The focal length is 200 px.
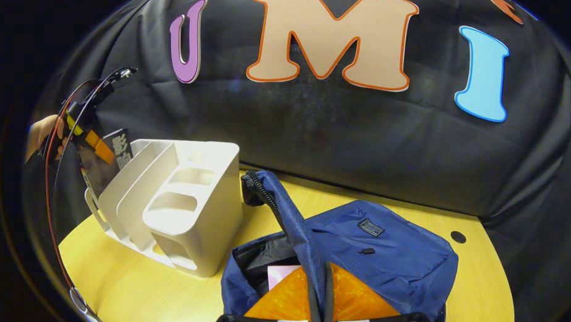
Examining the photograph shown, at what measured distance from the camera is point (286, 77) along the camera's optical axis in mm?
426

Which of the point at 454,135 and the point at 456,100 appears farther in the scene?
the point at 454,135

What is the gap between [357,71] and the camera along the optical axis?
361 mm

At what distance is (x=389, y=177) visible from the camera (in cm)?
48.0

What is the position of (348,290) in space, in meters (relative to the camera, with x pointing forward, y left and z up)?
(0.085, -0.033, -0.082)

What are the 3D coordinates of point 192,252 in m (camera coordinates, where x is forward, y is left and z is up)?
(0.231, 0.138, -0.138)

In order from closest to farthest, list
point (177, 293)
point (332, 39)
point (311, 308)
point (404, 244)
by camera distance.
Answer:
point (311, 308)
point (177, 293)
point (404, 244)
point (332, 39)

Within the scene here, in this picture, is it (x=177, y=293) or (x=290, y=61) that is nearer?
(x=177, y=293)

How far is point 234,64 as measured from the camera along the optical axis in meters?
0.44

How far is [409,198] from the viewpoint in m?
0.49

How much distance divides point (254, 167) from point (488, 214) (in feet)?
2.77

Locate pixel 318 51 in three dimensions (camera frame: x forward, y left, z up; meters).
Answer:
(0.364, -0.057, 0.268)

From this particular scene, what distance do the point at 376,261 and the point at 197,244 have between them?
0.29m

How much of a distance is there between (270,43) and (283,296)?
490 millimetres

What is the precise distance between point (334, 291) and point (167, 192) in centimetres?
30.1

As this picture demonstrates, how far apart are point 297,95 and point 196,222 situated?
367 millimetres

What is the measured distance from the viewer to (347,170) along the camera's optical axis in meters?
0.52

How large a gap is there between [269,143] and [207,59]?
0.33 m

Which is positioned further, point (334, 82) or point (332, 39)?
point (334, 82)

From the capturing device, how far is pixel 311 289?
0.292 ft

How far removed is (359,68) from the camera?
0.36 m

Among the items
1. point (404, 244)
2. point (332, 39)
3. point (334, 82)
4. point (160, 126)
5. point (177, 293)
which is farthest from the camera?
point (160, 126)

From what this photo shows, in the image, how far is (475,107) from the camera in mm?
280
